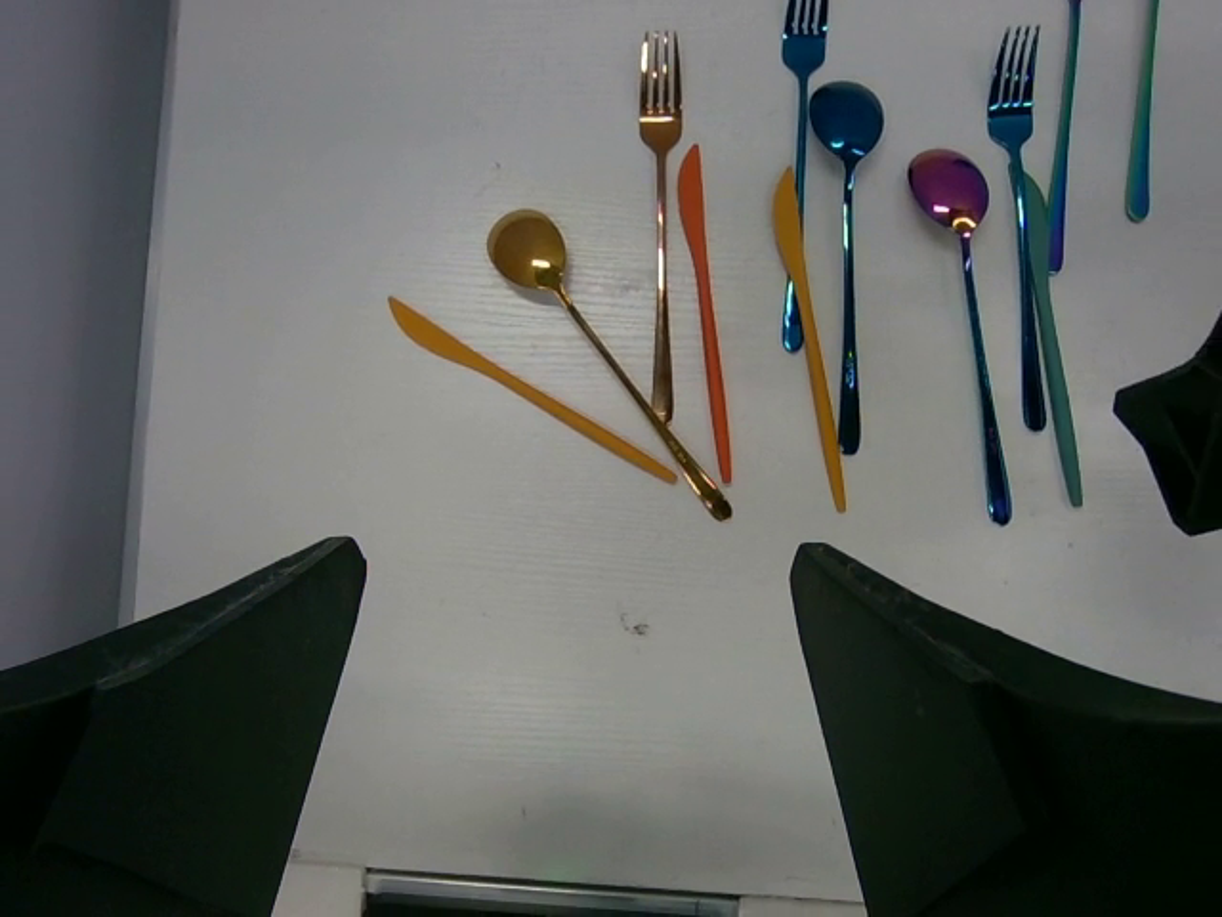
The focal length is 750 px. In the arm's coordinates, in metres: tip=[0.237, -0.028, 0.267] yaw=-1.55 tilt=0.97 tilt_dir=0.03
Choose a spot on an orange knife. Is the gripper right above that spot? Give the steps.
Orange knife: pixel (690, 172)
Spot straight below the gripper: (605, 541)
Error right in the image ~ 0.046 m
Error up in the image ~ 0.202 m
Image right, in the arm's axes = (cos(yaw), sin(yaw)) = (cos(-1.55), sin(-1.55)) = (0.021, -1.000)
Image up, in the arm's axes = (-sin(yaw), cos(yaw)) = (1.000, 0.021)
Move = error right * image right + error up * image up = 0.046 * (0.021, -1.000) + 0.202 * (1.000, 0.021) = (0.203, -0.042) m
New position = tip + move = (0.237, -0.028) + (0.203, -0.042) = (0.440, -0.070) m
Distance to move = sqrt(0.203**2 + (-0.042)**2) = 0.207 m
Lined up (within 0.02 m)? 0.207 >= 0.02, so no
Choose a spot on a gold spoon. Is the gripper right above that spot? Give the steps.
Gold spoon: pixel (527, 253)
Spot straight below the gripper: (605, 541)
Error right in the image ~ -0.042 m
Error up in the image ~ 0.155 m
Image right, in the arm's axes = (cos(yaw), sin(yaw)) = (cos(-1.55), sin(-1.55)) = (0.021, -1.000)
Image up, in the arm's axes = (-sin(yaw), cos(yaw)) = (1.000, 0.021)
Move = error right * image right + error up * image up = -0.042 * (0.021, -1.000) + 0.155 * (1.000, 0.021) = (0.154, 0.045) m
New position = tip + move = (0.237, -0.028) + (0.154, 0.045) = (0.391, 0.017) m
Distance to move = sqrt(0.154**2 + 0.045**2) = 0.160 m
Lined up (within 0.02 m)? 0.160 >= 0.02, so no
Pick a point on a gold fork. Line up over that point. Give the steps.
Gold fork: pixel (659, 48)
Spot straight below the gripper: (605, 541)
Error right in the image ~ 0.030 m
Error up in the image ~ 0.271 m
Image right, in the arm's axes = (cos(yaw), sin(yaw)) = (cos(-1.55), sin(-1.55)) = (0.021, -1.000)
Image up, in the arm's axes = (-sin(yaw), cos(yaw)) = (1.000, 0.021)
Move = error right * image right + error up * image up = 0.030 * (0.021, -1.000) + 0.271 * (1.000, 0.021) = (0.272, -0.024) m
New position = tip + move = (0.237, -0.028) + (0.272, -0.024) = (0.509, -0.052) m
Distance to move = sqrt(0.272**2 + (-0.024)**2) = 0.273 m
Already lined up (within 0.02 m)? 0.273 >= 0.02, so no
